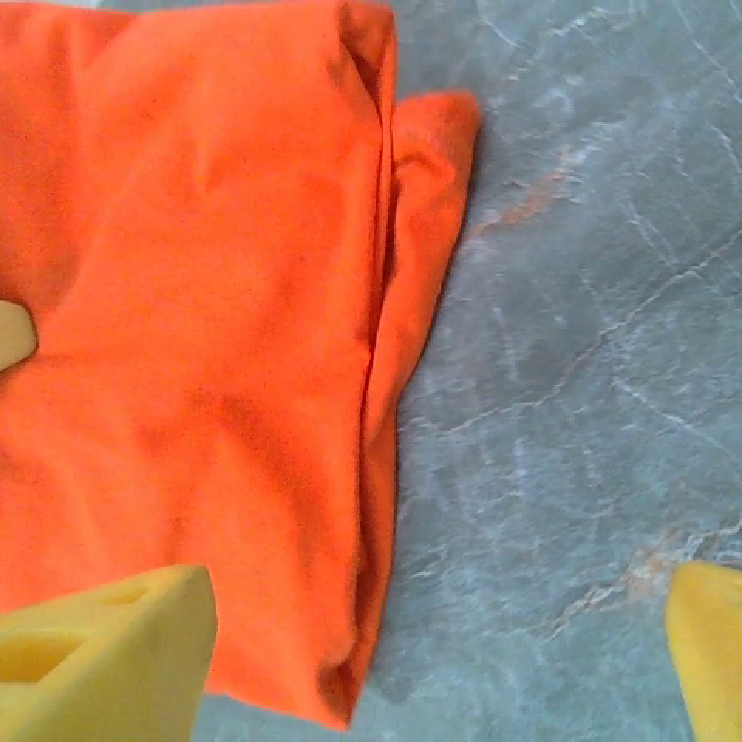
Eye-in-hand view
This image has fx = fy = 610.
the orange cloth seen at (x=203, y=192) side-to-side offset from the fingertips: left: 7 cm
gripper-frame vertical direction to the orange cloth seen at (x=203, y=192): up
